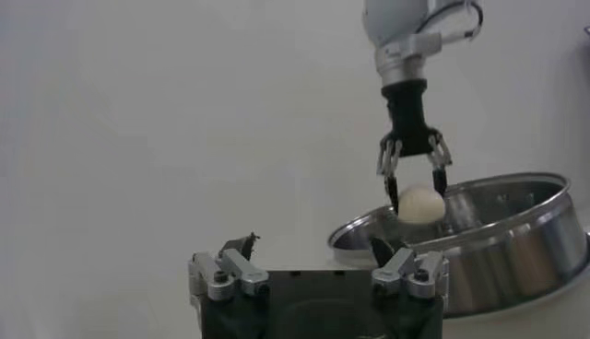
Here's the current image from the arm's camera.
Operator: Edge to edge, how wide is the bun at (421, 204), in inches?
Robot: I'd say 2.4 in.
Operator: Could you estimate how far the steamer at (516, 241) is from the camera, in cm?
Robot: Close to 26.5 cm.
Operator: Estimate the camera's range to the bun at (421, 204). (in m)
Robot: It's 0.426 m away.
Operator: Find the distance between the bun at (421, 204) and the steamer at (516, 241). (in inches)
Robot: roughly 6.4 in
